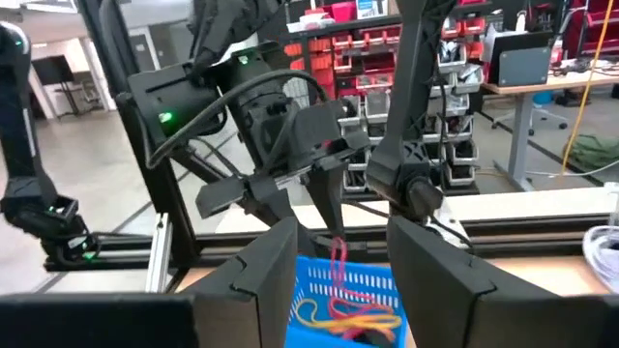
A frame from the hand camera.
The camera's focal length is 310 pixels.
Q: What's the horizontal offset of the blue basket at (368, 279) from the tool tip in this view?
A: right by 62 millimeters
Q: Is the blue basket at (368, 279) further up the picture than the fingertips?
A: no
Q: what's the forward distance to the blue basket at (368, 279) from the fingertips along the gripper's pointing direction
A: roughly 225 millimeters
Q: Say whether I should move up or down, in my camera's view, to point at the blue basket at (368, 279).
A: down
